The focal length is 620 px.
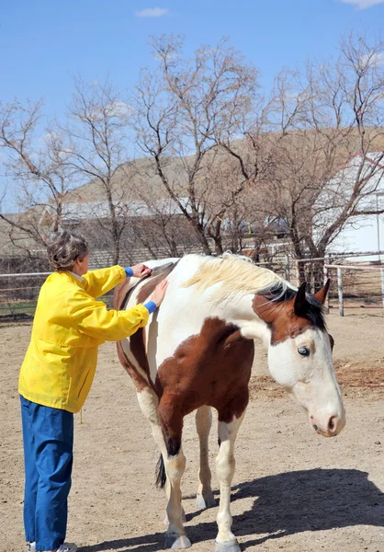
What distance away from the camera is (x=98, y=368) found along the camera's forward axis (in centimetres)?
850

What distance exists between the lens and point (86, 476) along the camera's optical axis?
4.39 metres

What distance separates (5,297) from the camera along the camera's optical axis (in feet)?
45.5

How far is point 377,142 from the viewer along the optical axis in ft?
47.8

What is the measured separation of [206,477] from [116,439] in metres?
1.56

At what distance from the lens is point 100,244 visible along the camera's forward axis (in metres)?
15.7

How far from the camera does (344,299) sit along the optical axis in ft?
48.1

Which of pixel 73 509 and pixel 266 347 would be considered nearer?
pixel 266 347

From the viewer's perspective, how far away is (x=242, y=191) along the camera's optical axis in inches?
540

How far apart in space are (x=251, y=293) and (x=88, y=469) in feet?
7.26

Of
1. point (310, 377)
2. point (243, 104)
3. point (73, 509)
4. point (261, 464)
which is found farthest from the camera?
point (243, 104)

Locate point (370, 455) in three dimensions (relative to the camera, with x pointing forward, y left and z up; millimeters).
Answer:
(4445, -1289, -1296)

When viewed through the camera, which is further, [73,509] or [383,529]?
[73,509]

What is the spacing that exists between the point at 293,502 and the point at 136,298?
1571mm

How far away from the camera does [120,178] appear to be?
49.9 feet

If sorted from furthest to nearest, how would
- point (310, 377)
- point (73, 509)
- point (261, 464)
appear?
point (261, 464), point (73, 509), point (310, 377)

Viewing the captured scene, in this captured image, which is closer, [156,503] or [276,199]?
[156,503]

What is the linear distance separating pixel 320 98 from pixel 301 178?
6.19 ft

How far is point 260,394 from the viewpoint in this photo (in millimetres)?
6531

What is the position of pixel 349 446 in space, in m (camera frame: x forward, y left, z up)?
(4.69, -1.20, -1.30)

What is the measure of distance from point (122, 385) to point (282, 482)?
3539mm

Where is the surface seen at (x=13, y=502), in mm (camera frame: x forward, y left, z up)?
(3936, 1141, -1446)

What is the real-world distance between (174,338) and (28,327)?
33.6ft
